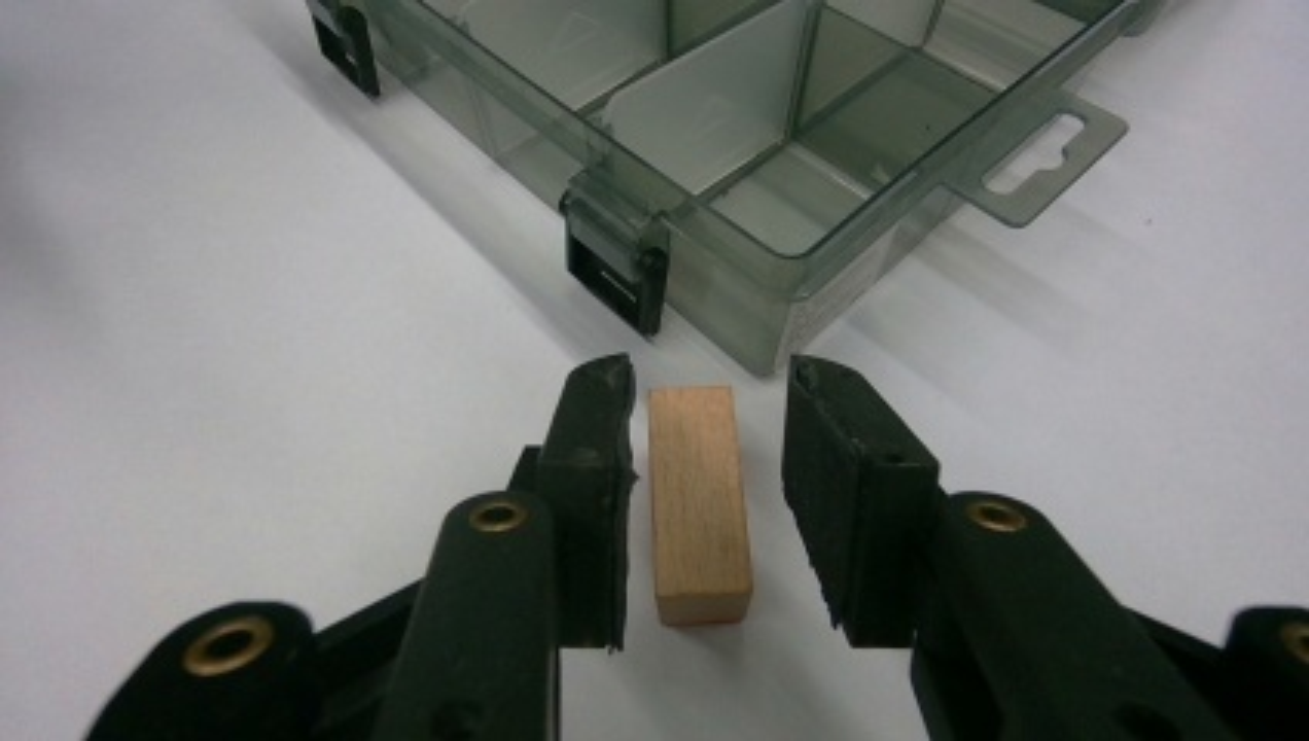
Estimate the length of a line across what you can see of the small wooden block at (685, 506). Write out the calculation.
Actual size ≈ 1.4 cm
Edges: (651, 508), (741, 504)
Apparent size = √((741 - 651)² + (508 - 504)²) = 90 px
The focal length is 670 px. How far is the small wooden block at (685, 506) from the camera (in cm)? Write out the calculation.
Distance from the camera = focal length × actual size / apparent size = 670 × 1.4 / 90 = 10.4 cm
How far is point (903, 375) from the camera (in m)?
0.146
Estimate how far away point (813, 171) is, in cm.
17.7
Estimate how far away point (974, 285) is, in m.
0.158
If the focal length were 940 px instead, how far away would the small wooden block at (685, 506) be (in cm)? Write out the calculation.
Distance from the camera = focal length × actual size / apparent size = 940 × 1.4 / 90 = 14.6 cm
